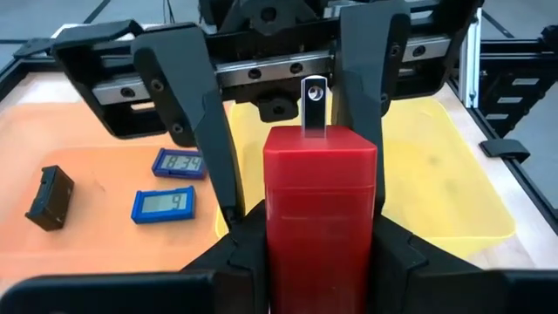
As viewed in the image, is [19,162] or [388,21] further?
[19,162]

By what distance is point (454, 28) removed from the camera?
0.128m

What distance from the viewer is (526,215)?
0.315 meters

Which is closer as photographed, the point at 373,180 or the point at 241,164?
the point at 373,180

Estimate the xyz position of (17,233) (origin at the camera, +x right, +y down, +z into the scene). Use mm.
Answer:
(-275, 77, 292)

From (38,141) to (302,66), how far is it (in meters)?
0.379

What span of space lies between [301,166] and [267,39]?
82 millimetres

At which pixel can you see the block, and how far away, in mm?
(320, 218), 72 mm

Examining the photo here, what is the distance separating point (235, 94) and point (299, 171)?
0.294ft

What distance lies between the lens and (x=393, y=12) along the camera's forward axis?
0.114 metres

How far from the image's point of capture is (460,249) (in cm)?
24.5

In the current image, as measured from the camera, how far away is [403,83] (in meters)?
0.157

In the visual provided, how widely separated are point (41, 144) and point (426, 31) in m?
0.431

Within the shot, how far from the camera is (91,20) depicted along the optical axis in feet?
8.207

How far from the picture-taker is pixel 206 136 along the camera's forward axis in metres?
0.110

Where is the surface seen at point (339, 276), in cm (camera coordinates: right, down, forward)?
(1.6, 3.1, 7.5)

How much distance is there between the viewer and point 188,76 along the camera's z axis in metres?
0.114

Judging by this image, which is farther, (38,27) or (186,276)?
(38,27)
